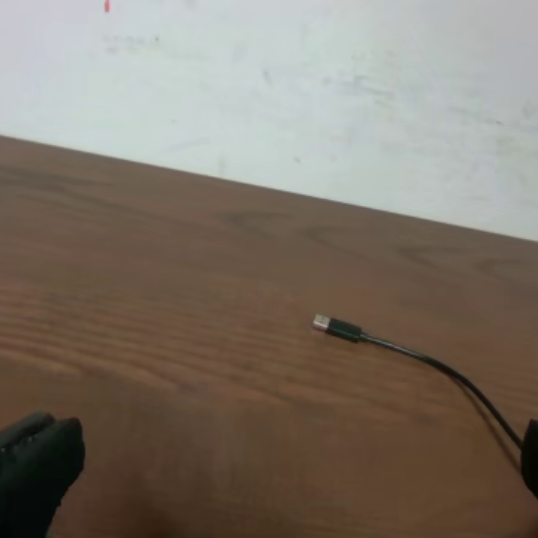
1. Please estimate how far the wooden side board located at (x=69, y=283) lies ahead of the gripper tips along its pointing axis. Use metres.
Roughly 0.263 m ahead of the tips.
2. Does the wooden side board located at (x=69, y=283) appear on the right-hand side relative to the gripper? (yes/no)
no
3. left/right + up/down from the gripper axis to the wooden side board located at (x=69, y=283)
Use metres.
It's 0.185 m to the left and 0.103 m down in the gripper's frame.
